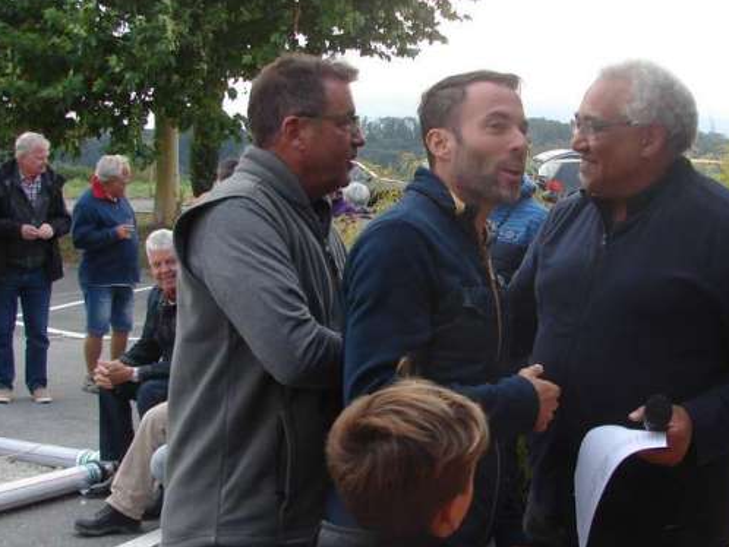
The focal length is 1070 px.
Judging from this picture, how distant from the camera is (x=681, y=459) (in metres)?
2.31

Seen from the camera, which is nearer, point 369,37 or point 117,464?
point 117,464

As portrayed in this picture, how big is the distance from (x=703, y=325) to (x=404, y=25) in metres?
17.0

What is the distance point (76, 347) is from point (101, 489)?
5.90 metres

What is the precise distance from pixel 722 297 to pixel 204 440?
118 cm

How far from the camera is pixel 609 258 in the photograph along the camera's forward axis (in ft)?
8.07

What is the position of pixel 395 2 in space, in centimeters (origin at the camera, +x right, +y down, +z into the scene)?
(53, -460, 1807)

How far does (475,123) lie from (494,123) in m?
0.04

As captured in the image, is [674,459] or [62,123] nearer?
[674,459]

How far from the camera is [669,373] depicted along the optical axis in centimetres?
239

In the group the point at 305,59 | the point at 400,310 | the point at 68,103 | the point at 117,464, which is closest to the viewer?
the point at 400,310

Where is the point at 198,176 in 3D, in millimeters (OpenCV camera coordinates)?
(-3111, -1834, 20420)

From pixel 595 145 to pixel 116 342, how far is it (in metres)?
7.30

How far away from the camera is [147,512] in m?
5.37

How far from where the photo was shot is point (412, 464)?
5.76 feet

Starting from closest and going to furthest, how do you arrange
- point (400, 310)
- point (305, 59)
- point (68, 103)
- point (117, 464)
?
1. point (400, 310)
2. point (305, 59)
3. point (117, 464)
4. point (68, 103)

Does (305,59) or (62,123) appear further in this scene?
(62,123)

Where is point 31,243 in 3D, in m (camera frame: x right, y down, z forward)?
(-2.51, -0.23, 8.33)

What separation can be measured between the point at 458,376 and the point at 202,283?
1.94 ft

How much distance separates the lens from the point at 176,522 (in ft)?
7.69

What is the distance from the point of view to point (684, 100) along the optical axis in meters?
2.48

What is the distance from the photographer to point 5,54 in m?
17.0

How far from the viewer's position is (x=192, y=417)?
2361mm
